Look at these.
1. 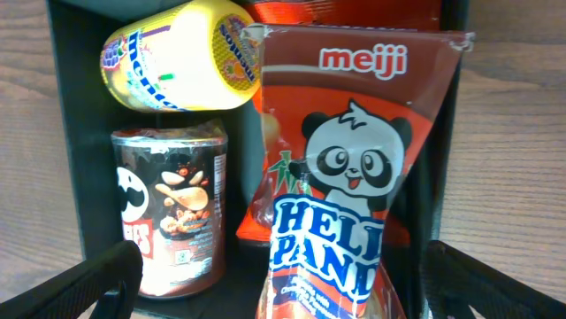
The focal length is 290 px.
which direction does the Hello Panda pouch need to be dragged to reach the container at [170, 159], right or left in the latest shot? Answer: Left.
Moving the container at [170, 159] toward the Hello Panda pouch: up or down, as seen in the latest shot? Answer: Up.
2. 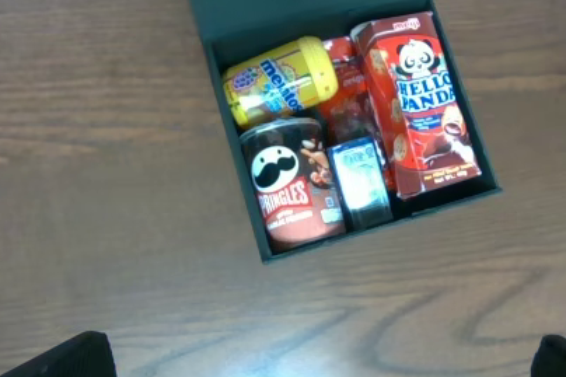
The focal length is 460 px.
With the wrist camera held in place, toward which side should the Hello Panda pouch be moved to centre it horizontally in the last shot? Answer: Left.
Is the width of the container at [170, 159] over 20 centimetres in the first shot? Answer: No.
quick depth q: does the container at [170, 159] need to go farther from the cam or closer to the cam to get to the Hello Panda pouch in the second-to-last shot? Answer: Closer.
